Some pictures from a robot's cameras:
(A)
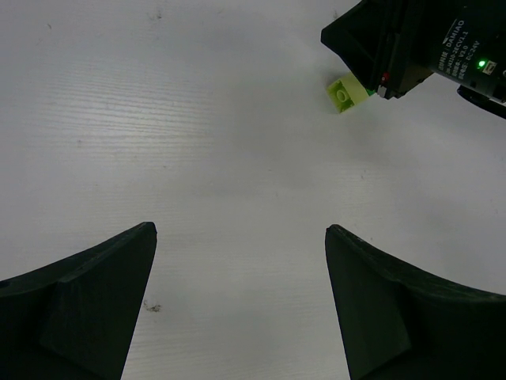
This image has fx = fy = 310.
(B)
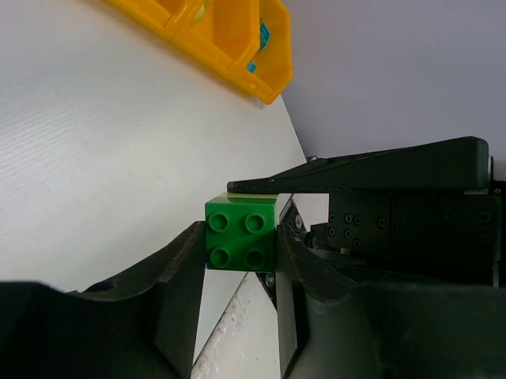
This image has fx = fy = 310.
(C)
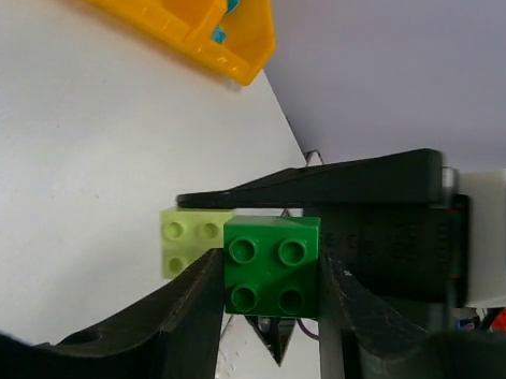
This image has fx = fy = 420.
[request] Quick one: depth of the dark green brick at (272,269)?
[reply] Approx. 13.4 cm.
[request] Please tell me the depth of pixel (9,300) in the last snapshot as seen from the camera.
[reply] Approx. 31.0 cm.
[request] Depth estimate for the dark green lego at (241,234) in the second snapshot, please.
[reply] Approx. 13.5 cm.
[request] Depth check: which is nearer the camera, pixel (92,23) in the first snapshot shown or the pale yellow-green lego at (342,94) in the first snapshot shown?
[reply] Pixel (92,23) in the first snapshot shown.
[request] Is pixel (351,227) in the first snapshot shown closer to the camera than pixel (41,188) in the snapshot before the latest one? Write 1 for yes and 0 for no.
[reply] 0
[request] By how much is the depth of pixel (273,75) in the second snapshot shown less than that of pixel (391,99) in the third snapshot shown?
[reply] 13.8 cm.
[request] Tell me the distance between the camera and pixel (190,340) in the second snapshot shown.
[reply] Approx. 11.0 cm.
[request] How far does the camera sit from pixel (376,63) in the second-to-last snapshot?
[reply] Approx. 61.8 cm.
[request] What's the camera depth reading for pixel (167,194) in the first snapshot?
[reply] Approx. 28.7 cm.
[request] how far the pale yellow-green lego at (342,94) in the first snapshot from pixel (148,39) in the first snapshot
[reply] Approx. 19.8 cm.
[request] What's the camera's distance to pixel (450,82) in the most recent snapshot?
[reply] Approx. 65.2 cm.
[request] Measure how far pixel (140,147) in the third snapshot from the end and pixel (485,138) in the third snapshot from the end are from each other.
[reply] Approx. 40.6 cm.
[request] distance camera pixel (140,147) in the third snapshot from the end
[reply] Approx. 28.3 cm.
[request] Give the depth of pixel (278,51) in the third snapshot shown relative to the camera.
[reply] Approx. 72.2 cm.
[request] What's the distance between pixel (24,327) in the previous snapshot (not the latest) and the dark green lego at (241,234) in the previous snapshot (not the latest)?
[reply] Approx. 10.3 cm.
